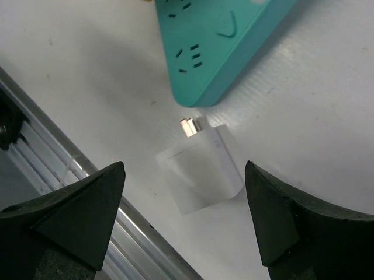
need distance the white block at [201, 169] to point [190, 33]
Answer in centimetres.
10.0
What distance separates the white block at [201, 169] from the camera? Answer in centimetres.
17.7
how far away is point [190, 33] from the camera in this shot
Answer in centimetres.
16.0
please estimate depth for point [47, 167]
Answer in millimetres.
306
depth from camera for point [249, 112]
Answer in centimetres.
18.4
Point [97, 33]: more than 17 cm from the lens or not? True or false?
True.
